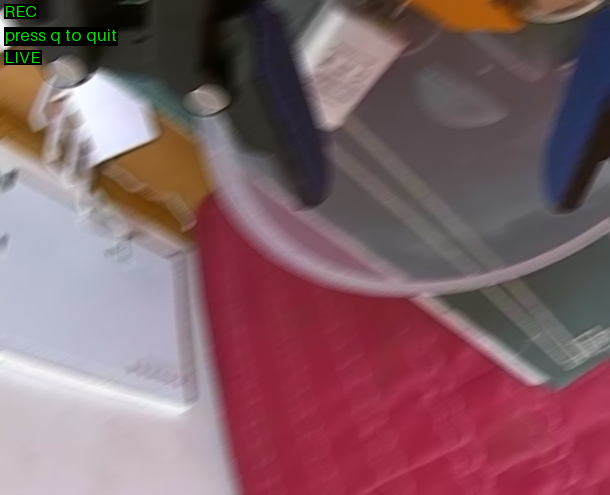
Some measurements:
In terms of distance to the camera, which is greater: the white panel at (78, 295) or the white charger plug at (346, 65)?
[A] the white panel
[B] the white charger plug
A
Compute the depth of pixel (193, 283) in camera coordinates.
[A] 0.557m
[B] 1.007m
B
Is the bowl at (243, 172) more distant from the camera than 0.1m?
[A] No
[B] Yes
B
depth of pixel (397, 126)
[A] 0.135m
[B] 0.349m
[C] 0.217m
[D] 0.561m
C
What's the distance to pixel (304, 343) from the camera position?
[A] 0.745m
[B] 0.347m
A
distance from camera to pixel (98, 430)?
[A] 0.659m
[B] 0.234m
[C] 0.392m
A
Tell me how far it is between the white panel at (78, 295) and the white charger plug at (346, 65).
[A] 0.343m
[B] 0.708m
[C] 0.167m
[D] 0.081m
B
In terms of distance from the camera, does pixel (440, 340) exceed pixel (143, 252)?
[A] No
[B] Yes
A
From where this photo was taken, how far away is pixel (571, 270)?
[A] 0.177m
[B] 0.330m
B
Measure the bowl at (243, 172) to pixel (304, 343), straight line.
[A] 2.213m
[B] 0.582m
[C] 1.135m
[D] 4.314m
B
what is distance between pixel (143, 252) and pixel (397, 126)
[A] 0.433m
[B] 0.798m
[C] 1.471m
B
